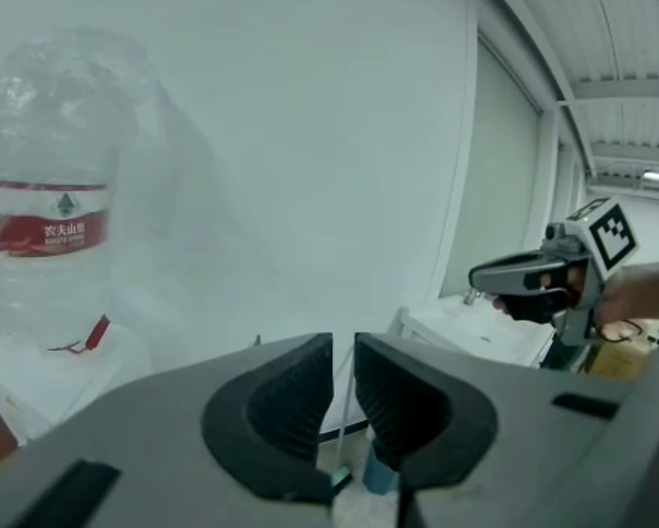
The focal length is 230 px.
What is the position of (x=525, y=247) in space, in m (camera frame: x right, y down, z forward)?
(1.929, -0.082, 1.806)

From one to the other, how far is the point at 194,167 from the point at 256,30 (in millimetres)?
422

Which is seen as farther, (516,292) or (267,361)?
(516,292)

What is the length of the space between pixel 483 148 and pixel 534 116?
126.9 centimetres

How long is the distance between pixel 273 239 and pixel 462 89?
1079mm

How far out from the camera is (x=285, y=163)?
584 millimetres

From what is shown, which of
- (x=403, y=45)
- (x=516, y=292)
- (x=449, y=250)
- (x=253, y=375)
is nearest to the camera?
(x=253, y=375)

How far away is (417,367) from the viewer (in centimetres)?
7.5

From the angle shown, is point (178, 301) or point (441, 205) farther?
point (441, 205)

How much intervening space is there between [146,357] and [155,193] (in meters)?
0.504

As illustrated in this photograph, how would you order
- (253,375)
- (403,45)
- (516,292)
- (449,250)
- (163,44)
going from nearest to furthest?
(253,375)
(516,292)
(163,44)
(403,45)
(449,250)

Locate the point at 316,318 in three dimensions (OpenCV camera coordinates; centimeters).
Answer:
(-4.5, 19.2, 80.9)

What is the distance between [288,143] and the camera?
0.567 metres

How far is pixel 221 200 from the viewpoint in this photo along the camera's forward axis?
0.553 meters

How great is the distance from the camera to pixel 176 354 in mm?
639

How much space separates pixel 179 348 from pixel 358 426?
1.040m

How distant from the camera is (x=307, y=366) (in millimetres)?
94

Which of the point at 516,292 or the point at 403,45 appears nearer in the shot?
the point at 516,292

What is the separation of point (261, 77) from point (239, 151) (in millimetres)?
215

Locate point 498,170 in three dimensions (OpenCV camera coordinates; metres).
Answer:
(1.183, -0.605, 1.247)

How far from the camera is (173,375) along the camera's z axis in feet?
0.223

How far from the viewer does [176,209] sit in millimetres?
511

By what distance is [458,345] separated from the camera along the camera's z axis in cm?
75.1
